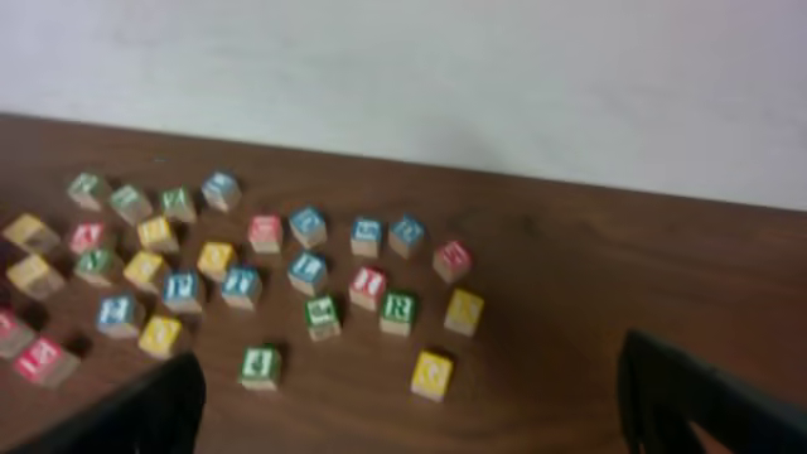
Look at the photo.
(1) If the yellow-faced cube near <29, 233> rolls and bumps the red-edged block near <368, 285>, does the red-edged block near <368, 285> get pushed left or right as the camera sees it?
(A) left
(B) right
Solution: (B)
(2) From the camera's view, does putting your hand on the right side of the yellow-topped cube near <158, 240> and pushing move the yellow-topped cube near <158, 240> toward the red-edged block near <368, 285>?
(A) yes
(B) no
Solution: (B)
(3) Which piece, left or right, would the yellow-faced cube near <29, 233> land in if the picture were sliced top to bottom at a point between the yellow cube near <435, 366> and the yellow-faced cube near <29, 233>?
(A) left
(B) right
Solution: (A)
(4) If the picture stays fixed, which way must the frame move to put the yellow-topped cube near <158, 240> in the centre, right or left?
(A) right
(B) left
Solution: (B)
